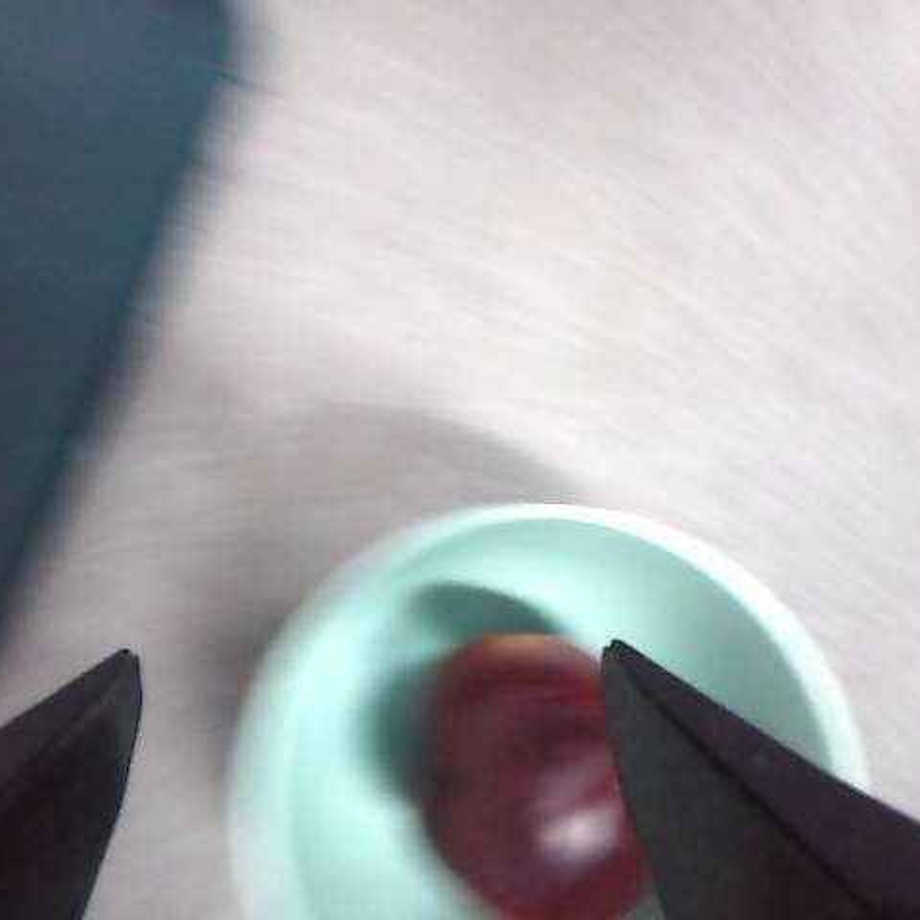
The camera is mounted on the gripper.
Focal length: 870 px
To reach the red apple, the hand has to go right.
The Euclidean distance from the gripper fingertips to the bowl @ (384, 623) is 9.9 centimeters.
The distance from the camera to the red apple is 16.4 centimeters.
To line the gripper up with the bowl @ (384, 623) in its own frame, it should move 0.1 centimeters right and 4.6 centimeters down.
